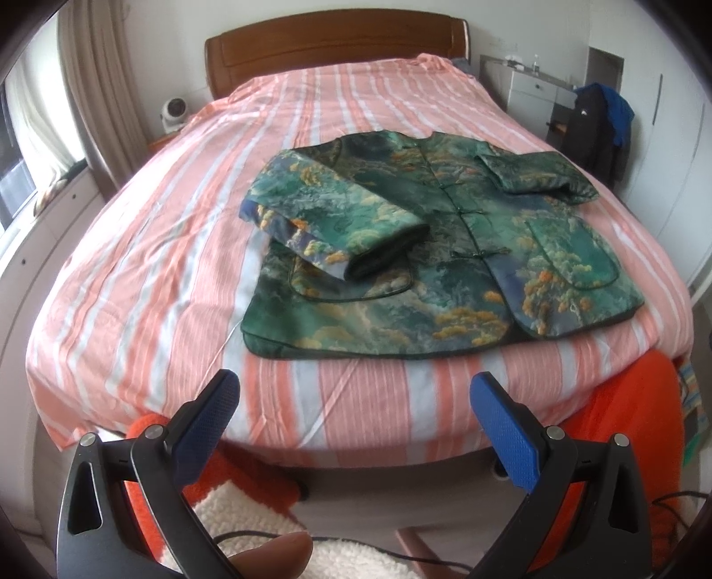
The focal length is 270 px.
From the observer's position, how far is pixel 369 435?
0.747 feet

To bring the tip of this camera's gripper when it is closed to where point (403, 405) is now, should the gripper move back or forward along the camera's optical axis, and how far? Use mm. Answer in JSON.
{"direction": "forward", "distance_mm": 100}

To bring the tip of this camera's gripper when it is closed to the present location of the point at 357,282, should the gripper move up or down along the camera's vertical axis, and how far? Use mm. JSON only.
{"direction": "up", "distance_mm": 49}

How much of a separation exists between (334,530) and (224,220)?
725 millimetres

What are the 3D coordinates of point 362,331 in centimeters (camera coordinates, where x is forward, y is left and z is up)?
(24.5, -0.8, -3.1)

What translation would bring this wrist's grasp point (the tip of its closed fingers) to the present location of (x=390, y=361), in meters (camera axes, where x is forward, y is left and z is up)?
(0.113, -0.033, -0.024)

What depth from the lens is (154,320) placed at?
295 millimetres

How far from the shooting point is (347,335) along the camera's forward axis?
243 mm

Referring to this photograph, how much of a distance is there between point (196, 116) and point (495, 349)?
202.0 cm

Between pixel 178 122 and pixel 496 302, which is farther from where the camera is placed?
pixel 178 122

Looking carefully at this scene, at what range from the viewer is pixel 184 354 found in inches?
10.38

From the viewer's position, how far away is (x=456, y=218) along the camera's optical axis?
352mm

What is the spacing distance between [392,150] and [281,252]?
0.362 m

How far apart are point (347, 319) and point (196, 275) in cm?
23.5

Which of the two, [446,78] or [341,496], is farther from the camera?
[446,78]

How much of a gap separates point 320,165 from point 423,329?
301 mm

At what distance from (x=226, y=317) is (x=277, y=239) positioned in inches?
4.25

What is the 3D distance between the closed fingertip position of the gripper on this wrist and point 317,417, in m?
0.129

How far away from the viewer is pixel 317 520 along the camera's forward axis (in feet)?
1.678

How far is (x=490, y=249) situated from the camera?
311 millimetres

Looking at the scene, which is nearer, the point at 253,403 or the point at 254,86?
the point at 253,403

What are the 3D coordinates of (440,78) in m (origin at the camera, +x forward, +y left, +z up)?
(1.292, -0.554, 1.401)

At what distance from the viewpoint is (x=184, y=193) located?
49.2 centimetres

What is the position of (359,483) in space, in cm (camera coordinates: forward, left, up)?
(57.4, -1.3, -46.6)

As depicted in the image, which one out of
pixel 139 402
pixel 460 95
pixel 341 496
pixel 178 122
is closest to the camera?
pixel 139 402

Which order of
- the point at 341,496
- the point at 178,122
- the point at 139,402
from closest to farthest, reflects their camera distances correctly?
the point at 139,402
the point at 341,496
the point at 178,122

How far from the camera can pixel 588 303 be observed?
0.832 feet
